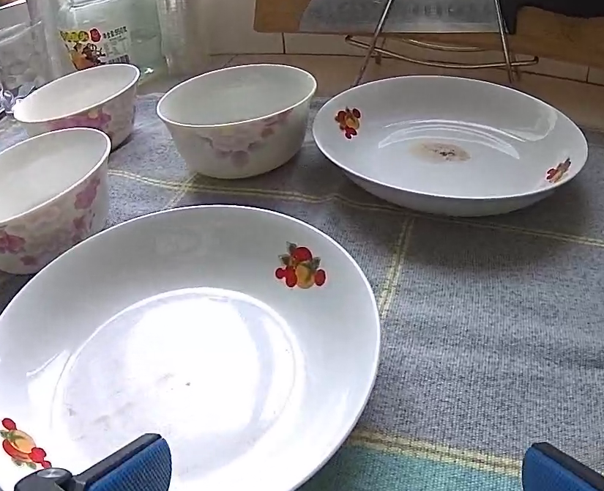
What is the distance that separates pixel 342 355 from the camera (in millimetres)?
210

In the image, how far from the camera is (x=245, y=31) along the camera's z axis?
22.52 inches

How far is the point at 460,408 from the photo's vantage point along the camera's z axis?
0.678 ft

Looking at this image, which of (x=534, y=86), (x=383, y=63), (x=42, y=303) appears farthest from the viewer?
(x=383, y=63)

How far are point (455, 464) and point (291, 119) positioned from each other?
22.3 centimetres

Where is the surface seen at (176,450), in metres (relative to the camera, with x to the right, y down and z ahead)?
(-0.050, 0.078, 0.198)

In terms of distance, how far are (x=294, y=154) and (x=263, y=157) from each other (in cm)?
3.0

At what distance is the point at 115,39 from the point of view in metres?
0.51

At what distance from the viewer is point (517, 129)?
0.37 metres

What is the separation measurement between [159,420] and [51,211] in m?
0.13

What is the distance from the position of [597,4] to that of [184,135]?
1.069ft

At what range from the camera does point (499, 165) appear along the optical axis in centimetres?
34.3

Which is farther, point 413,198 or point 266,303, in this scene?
point 413,198

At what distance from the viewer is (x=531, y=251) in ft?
0.92

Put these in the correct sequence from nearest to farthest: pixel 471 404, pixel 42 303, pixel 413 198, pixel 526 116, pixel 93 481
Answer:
pixel 93 481 < pixel 471 404 < pixel 42 303 < pixel 413 198 < pixel 526 116

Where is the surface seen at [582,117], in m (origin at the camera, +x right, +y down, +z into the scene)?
(0.238, -0.116, 0.417)

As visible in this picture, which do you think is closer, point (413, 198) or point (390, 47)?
point (413, 198)

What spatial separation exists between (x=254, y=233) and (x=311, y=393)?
0.09 metres

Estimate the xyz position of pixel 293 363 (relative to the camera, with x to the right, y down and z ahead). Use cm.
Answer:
(-0.4, 5.0, 22.8)

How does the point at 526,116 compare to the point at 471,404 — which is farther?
the point at 526,116

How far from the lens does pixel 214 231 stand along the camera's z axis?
27.6cm

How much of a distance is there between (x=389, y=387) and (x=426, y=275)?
7.3 centimetres

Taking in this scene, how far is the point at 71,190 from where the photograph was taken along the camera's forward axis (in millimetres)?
268
